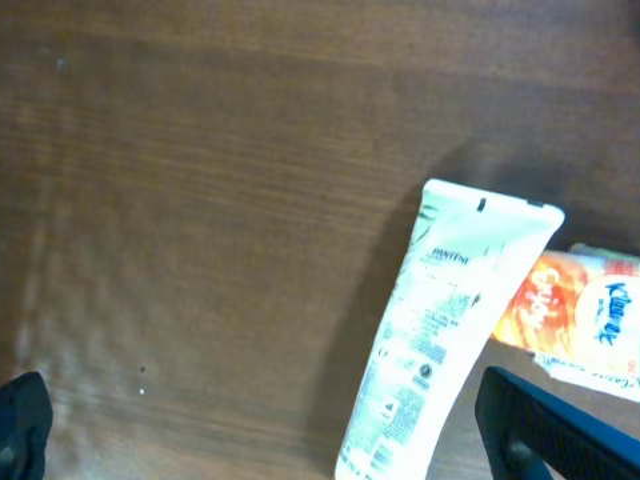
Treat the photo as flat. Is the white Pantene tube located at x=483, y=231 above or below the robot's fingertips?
above

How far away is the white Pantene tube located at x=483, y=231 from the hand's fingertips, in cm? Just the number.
18

